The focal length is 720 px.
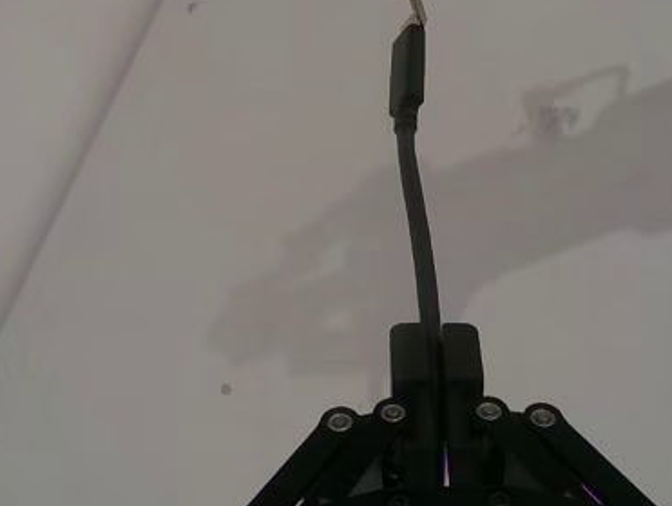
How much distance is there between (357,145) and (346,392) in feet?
0.408

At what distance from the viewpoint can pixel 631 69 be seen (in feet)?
0.994

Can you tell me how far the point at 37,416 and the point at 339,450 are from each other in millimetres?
222

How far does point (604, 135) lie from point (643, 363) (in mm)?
105

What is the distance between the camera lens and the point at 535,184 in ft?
0.944

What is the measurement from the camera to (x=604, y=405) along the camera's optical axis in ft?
0.749

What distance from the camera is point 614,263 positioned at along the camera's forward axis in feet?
0.836

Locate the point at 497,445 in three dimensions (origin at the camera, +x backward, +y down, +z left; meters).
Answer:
(-0.142, 0.039, -0.033)

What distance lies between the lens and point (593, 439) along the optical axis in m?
0.224

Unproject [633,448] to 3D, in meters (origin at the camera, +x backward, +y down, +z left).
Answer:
(-0.217, 0.062, -0.094)

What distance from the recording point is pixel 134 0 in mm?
521

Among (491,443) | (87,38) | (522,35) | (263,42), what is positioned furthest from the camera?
(87,38)

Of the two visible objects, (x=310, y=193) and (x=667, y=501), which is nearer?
(x=667, y=501)

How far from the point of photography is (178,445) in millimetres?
281

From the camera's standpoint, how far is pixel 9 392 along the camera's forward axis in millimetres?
331

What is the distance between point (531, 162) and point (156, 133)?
0.210 metres

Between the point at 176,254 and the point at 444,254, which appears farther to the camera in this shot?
the point at 176,254
